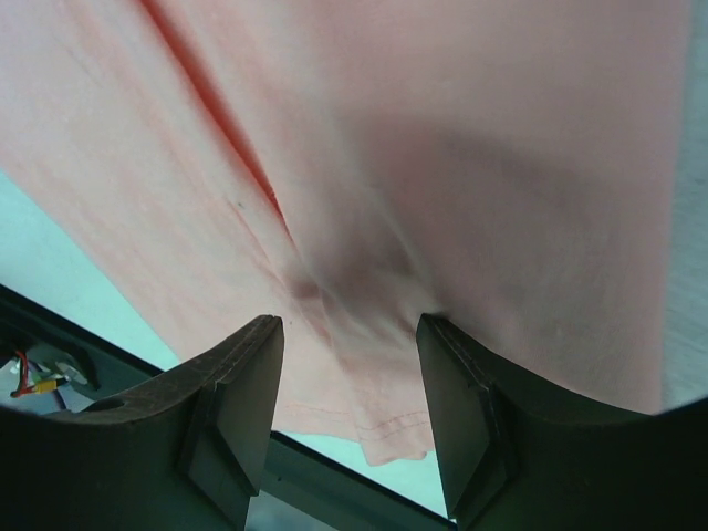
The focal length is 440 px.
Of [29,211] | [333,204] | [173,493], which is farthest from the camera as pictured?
[29,211]

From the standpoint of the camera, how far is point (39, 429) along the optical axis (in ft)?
0.132

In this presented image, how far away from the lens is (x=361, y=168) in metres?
0.118

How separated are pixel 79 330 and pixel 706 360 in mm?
350

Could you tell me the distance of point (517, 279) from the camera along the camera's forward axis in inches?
4.81

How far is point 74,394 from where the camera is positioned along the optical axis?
1.368 feet

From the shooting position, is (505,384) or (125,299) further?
(125,299)

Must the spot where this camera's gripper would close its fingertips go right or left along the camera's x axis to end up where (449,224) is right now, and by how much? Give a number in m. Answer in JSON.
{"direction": "right", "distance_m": 0.029}

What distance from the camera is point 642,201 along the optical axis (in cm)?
9.4

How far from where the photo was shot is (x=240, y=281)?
17.5 centimetres

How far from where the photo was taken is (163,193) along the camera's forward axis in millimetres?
163

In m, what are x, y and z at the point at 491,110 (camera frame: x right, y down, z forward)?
(0.031, -0.034, 0.095)

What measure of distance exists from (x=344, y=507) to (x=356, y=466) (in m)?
0.093

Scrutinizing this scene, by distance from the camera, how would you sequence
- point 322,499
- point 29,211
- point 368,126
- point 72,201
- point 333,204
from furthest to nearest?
point 322,499 > point 29,211 > point 72,201 > point 333,204 > point 368,126

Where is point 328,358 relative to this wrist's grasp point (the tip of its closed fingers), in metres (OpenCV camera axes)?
(-0.007, 0.021, 0.035)

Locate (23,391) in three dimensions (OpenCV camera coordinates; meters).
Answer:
(-0.282, 0.109, 0.370)

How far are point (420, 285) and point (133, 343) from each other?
0.731 ft

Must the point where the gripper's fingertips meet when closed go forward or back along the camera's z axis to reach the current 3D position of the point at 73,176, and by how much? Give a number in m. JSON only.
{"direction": "forward", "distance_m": 0.031}

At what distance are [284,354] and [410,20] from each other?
0.145 m

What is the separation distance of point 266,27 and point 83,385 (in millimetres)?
381

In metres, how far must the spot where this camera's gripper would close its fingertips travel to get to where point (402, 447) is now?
0.083

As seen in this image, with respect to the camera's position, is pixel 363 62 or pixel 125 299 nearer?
pixel 363 62

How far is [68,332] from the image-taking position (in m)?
0.314

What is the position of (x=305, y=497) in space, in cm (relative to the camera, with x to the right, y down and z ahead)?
(-3.8, 19.5, 36.1)

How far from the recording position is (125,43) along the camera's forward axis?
0.125 metres

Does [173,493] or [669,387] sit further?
[669,387]

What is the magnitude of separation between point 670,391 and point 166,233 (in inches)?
7.25
